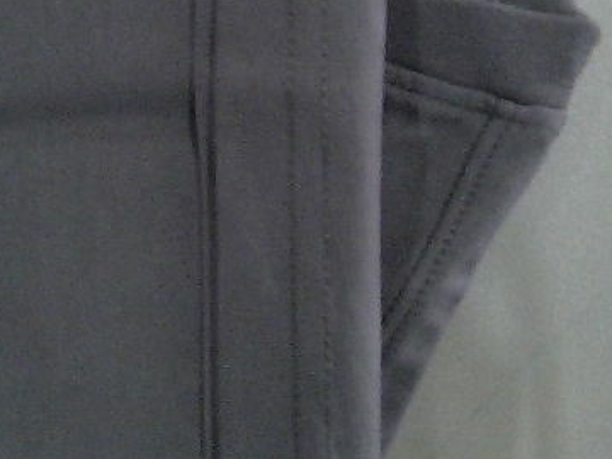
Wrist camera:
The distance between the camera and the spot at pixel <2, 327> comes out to 6 inches.
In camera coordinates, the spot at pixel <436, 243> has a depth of 6 inches.
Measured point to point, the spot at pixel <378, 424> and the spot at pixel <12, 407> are 3 inches apart.
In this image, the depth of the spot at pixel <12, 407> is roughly 6 inches.
